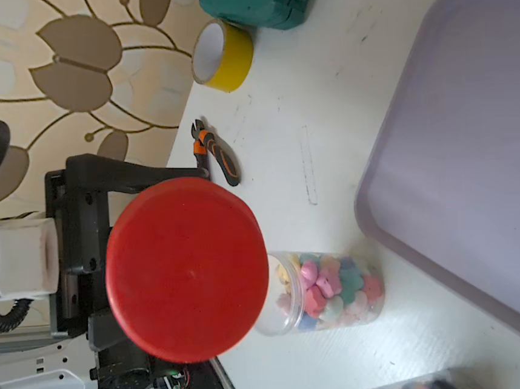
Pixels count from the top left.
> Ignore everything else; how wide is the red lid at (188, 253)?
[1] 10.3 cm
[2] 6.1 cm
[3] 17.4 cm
[2]
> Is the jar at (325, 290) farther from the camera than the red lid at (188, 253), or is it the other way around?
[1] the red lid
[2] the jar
[2]
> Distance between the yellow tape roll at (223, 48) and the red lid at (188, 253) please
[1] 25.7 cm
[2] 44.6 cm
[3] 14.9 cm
[2]
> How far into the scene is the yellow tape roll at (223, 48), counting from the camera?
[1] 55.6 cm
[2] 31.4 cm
[1]
